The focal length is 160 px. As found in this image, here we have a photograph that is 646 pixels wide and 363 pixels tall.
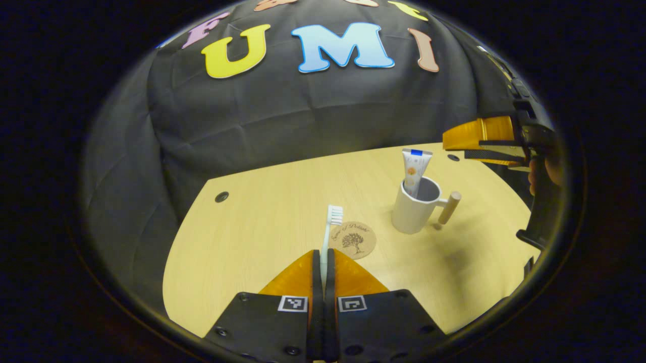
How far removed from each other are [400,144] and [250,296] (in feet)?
2.64

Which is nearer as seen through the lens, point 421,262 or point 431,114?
point 421,262

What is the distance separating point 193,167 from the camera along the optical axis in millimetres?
643

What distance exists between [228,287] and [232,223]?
0.741 ft

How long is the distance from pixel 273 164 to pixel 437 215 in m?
0.67

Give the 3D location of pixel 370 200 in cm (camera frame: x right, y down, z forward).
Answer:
(13.4, 4.7, 43.9)

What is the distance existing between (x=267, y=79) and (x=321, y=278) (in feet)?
2.20

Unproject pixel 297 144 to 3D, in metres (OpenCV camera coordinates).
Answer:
(-0.108, -0.195, 0.654)

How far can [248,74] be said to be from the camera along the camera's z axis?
425 mm

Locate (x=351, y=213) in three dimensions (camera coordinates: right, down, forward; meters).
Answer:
(0.074, 0.081, 0.411)

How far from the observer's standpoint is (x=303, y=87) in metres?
0.50

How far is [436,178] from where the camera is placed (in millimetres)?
463

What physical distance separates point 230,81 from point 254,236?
643 millimetres

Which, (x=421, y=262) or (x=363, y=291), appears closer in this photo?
(x=363, y=291)

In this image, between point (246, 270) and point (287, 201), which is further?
point (287, 201)

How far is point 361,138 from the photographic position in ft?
2.16

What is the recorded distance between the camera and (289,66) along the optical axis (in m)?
0.43

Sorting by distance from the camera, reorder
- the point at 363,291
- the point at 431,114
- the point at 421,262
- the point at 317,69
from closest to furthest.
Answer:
the point at 363,291, the point at 421,262, the point at 317,69, the point at 431,114

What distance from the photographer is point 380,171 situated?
0.55m

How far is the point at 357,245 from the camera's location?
332 millimetres

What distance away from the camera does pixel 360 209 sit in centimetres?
41.6

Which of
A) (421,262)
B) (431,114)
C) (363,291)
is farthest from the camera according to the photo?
(431,114)

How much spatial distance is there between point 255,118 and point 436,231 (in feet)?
2.44
